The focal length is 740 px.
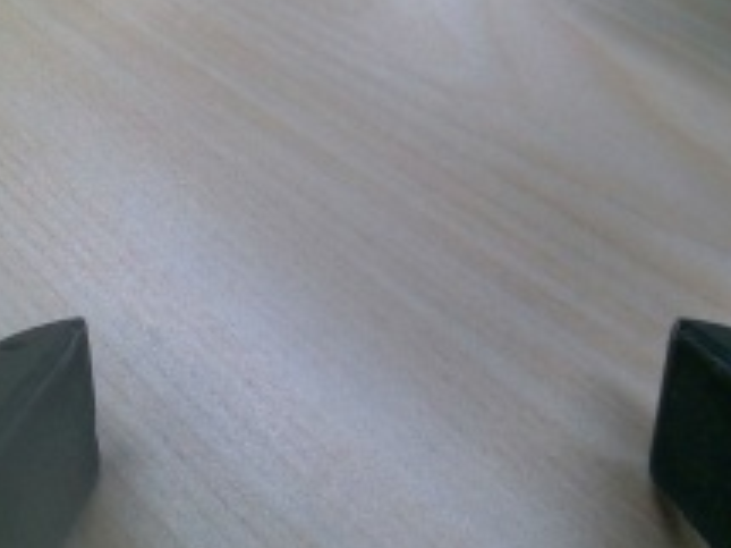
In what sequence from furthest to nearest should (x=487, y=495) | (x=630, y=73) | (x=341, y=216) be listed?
(x=630, y=73) > (x=341, y=216) > (x=487, y=495)

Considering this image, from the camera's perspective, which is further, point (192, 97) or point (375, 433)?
point (192, 97)

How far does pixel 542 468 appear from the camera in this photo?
104 millimetres

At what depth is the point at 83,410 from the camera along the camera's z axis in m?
0.084

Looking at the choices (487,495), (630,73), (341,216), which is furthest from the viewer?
(630,73)

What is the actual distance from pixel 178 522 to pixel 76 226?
5.4cm

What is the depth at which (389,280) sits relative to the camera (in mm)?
119

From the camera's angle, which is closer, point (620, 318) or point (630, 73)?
point (620, 318)

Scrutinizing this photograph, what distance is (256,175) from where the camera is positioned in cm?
13.0

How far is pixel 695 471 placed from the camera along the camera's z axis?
0.272 ft

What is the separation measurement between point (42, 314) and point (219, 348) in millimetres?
29

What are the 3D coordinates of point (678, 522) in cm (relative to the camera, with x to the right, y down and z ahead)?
(4.2, 3.4, 10.1)

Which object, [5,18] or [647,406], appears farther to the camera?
[5,18]

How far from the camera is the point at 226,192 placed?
127 mm

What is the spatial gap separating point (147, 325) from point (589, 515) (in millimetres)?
70

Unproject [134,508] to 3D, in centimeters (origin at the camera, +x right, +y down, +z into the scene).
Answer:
(-3.2, 3.2, 9.7)

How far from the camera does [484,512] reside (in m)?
0.100

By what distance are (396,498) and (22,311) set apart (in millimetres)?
65

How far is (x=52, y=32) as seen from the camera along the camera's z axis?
14.7 cm

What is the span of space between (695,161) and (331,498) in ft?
0.290

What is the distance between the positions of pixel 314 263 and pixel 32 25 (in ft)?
0.267

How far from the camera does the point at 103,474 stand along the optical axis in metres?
0.099

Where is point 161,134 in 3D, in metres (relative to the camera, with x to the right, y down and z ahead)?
(-0.037, -0.025, 0.134)
